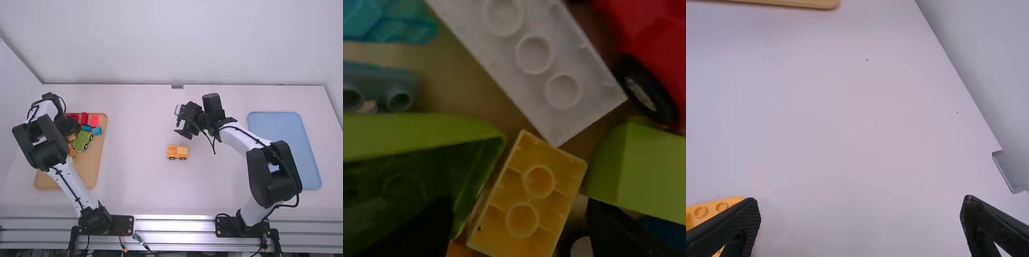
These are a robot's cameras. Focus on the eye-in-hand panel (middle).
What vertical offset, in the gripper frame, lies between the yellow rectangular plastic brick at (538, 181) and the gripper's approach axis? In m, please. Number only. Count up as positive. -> 0.012
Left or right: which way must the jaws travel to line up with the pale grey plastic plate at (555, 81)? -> right
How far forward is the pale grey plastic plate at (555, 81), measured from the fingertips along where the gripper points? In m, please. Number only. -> 0.005
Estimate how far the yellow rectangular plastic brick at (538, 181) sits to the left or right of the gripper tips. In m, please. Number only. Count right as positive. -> 0.008
